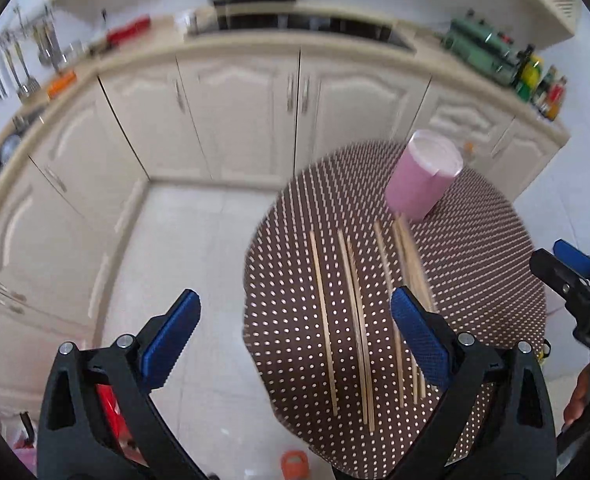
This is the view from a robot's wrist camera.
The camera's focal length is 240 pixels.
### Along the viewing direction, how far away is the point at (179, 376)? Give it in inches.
31.0

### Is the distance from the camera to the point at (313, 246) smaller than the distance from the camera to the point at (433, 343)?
No

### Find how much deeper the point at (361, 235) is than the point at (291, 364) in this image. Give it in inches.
2.9

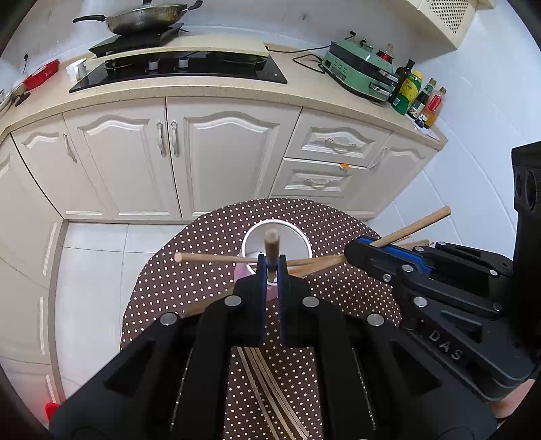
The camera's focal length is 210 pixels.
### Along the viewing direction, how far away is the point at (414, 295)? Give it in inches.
2.9

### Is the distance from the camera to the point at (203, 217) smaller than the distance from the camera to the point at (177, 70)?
Yes

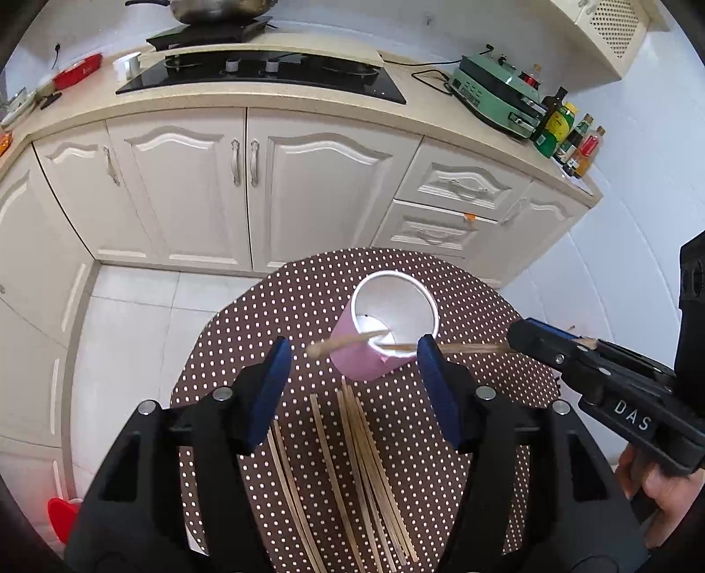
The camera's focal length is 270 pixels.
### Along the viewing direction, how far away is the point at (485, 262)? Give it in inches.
41.4

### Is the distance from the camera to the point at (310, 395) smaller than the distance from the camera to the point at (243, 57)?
Yes

